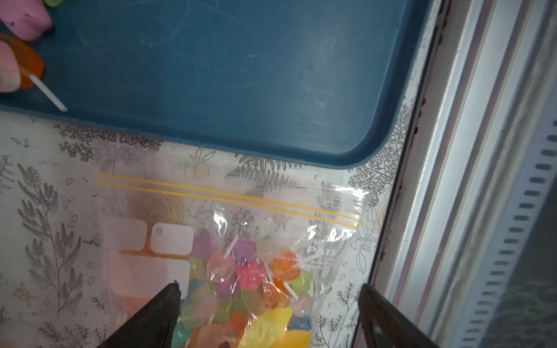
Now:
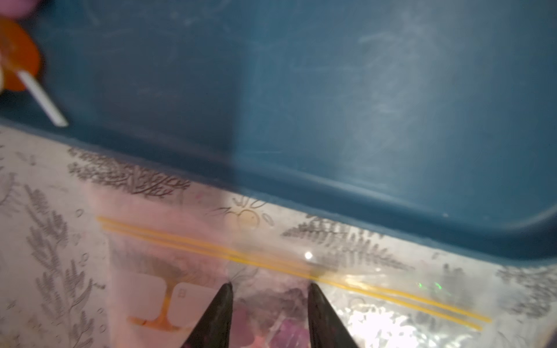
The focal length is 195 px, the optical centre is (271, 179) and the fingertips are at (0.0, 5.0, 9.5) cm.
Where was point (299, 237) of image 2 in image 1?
[236, 176]
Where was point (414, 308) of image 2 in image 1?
[311, 217]
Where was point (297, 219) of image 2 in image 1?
[233, 164]
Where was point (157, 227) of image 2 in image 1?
[136, 183]
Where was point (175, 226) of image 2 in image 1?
[151, 180]
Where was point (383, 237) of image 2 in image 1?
[285, 168]
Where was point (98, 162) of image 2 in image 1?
[86, 139]
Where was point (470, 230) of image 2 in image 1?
[328, 158]
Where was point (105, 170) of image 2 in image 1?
[91, 145]
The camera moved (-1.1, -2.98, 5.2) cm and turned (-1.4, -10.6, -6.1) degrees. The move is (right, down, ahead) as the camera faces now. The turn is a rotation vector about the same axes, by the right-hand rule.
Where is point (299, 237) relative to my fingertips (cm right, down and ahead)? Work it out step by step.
In image 1: (236, 176)
Lens distortion: small
Corrected for the turn = (236, 176) rotated by (1.4, 10.6, 6.1) degrees = (273, 170)
Disparity in y = 170 - 237 = -67 px
Pixels from centre = 170 - 179 = -9 px
Depth = (focal length * move down - pixels from centre * move ahead) / disparity = (195 * (-2.98) - (-9) * 5.2) / (-67) = (-581.1 - (-46.8)) / (-67) = -534.3 / (-67) = 8.0 cm
Right of the camera: about 1.1 cm
Down from the camera: about 2.2 cm
From the fingertips = (right, down, depth) - fingertips = (1.1, 2.2, 8.0) - (0.0, 5.0, 9.5) = (1.1, -2.8, -1.5) cm
Is that point where the fingertips would close? no
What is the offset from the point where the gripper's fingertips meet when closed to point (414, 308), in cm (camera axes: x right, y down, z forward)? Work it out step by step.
In image 1: (311, 217)
Lens distortion: small
Corrected for the turn = (311, 217) rotated by (1.4, 10.6, 6.1) degrees = (346, 220)
Disparity in y = 220 - 308 = -88 px
Pixels from centre = 220 - 179 = 41 px
Depth = (focal length * move down - pixels from centre * move ahead) / disparity = (195 * (-2.98) - 41 * 5.2) / (-88) = (-581.1 - 213.2) / (-88) = -794.3 / (-88) = 9.0 cm
Right of the camera: about 6.6 cm
Down from the camera: about 5.6 cm
From the fingertips = (right, down, depth) - fingertips = (6.6, 5.6, 9.0) - (0.0, 5.0, 9.5) = (6.6, 0.6, -0.5) cm
Is that point where the fingertips would close? no
